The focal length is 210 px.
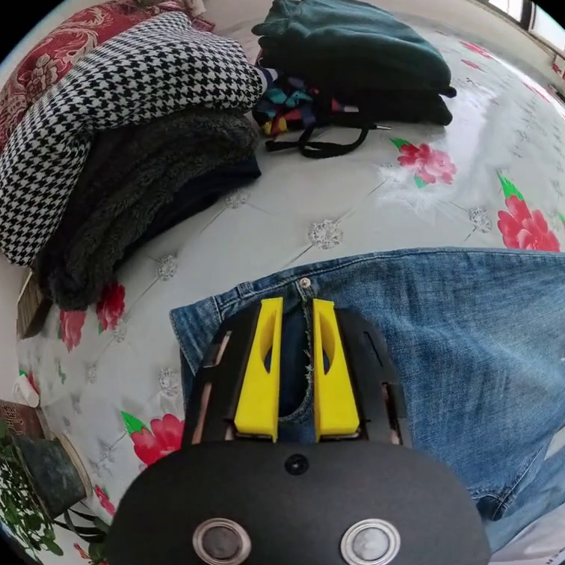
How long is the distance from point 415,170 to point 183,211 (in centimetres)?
31.1

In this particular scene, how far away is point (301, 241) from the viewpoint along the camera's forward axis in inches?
8.93

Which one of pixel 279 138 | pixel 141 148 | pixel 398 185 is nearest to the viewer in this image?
pixel 141 148

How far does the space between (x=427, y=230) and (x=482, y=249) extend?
75mm

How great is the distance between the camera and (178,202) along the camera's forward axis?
246 millimetres

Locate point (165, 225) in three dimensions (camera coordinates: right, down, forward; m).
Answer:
(-0.165, -0.082, 0.268)

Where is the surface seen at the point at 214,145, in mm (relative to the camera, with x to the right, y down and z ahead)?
(-80, -157, 209)

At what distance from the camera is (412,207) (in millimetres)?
209

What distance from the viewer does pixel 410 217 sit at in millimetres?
206

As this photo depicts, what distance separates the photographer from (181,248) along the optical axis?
10.34 inches

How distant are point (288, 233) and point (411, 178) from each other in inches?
6.81

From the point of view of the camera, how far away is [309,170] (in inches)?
9.86

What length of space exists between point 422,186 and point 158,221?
341mm

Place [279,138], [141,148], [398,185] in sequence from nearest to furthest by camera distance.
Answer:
[141,148], [398,185], [279,138]

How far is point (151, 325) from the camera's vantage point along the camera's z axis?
245 mm

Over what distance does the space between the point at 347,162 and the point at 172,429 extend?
16.01 inches

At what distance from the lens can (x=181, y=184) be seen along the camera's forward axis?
22.8 cm

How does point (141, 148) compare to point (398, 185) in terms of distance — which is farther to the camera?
point (398, 185)

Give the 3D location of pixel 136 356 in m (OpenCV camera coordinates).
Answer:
(-0.204, 0.096, 0.240)

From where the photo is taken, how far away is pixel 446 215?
7.76 inches

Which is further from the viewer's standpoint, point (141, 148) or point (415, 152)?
point (415, 152)

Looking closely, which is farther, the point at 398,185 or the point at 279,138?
the point at 279,138
